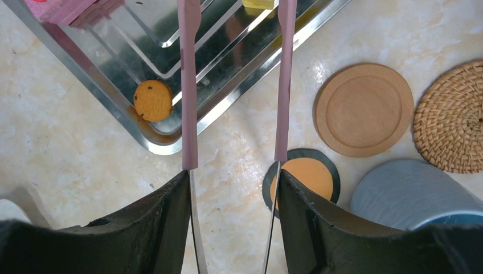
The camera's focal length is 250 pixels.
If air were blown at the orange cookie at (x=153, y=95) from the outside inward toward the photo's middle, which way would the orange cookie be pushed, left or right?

right

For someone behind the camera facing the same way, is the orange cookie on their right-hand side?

no

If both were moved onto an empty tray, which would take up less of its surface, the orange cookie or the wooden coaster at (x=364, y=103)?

the orange cookie

